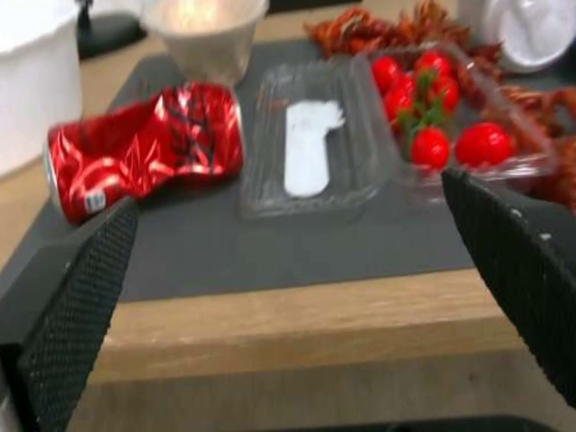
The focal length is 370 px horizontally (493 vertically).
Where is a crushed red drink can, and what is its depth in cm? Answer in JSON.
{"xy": [182, 134], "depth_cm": 27.4}
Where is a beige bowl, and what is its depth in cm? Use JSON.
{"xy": [204, 41], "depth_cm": 36.5}
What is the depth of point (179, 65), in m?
0.409
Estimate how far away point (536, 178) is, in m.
0.227
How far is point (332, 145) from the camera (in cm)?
31.1
